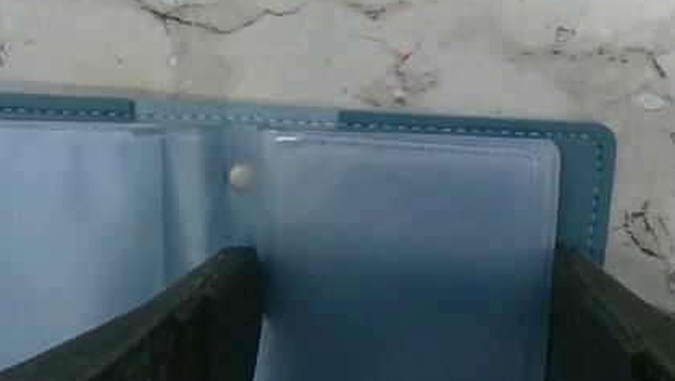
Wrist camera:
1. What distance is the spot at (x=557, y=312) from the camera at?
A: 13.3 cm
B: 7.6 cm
A: 13.3 cm
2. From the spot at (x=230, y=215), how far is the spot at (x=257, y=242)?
0.8 cm
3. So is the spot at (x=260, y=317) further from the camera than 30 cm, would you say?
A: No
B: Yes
A: No
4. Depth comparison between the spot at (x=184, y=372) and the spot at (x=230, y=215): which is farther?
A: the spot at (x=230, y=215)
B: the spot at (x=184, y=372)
A: the spot at (x=230, y=215)
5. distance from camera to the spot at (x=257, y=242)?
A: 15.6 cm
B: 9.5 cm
A: 15.6 cm
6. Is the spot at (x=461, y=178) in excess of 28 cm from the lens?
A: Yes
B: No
B: No
